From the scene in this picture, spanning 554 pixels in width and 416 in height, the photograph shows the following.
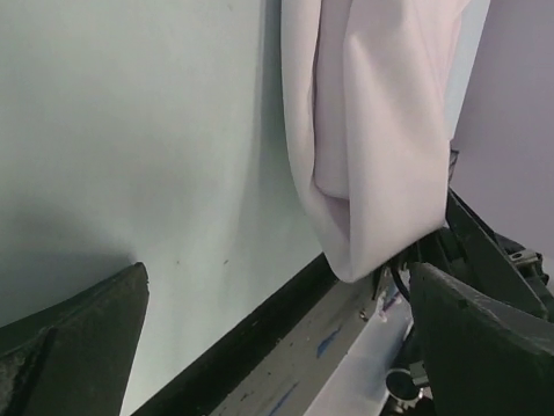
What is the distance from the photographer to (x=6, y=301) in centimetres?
11.2

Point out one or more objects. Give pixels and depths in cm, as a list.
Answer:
- white cloth (380, 111): 18.6 cm

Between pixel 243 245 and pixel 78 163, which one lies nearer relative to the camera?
pixel 78 163

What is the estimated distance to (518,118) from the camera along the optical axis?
2.375ft

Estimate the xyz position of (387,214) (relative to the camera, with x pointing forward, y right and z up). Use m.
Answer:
(0.207, 0.051, -0.003)

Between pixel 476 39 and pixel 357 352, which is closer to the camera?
pixel 357 352

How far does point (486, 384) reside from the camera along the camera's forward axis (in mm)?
93

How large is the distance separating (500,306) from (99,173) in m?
0.11

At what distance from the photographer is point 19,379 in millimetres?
77

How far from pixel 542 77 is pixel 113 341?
766 mm

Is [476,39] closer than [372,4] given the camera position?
No

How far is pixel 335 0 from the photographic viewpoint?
18.2 centimetres

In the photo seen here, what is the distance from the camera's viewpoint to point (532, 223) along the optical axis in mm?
758

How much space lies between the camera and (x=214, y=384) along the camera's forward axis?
23.5 cm

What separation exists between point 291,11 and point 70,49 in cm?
9.1

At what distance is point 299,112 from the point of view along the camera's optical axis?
7.38 inches

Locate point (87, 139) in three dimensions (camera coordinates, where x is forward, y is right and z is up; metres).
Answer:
(0.119, -0.050, 0.018)

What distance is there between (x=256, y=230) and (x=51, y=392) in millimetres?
138
